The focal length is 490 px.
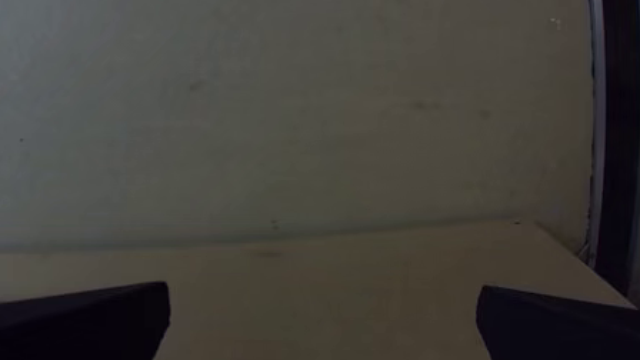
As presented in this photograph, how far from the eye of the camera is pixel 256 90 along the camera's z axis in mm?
546

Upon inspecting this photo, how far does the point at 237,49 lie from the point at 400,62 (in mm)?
184

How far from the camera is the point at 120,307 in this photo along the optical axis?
0.084 metres

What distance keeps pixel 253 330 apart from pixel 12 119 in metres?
0.436

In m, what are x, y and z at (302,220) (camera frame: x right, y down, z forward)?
(-0.021, 0.048, 0.580)

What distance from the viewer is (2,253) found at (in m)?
0.554

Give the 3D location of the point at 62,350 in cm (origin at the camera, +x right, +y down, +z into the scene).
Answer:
(-4.0, 2.7, 6.6)

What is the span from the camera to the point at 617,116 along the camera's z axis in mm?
548

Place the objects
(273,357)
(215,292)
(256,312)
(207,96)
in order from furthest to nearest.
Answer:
(207,96) → (215,292) → (256,312) → (273,357)

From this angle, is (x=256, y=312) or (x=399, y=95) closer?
(x=256, y=312)

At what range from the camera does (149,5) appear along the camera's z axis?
521 mm

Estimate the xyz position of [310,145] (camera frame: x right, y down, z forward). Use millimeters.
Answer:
(-11, -40, 560)

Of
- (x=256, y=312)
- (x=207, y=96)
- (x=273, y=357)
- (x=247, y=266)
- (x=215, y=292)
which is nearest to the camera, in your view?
(x=273, y=357)

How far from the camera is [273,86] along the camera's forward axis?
1.788ft

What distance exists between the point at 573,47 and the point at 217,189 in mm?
469

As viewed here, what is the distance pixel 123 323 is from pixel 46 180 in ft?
1.895

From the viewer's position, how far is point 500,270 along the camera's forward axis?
436 millimetres

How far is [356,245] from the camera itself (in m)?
0.532

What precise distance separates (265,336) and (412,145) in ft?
0.965

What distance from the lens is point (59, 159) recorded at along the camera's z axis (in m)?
0.561

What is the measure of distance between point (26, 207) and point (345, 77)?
450mm

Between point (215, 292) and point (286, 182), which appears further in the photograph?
point (286, 182)

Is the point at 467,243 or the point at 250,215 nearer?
the point at 467,243
